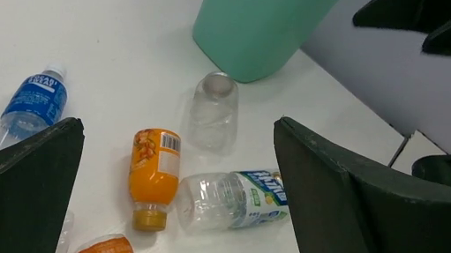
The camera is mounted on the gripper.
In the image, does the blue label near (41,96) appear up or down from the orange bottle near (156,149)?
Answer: Up
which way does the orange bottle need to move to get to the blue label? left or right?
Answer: Left
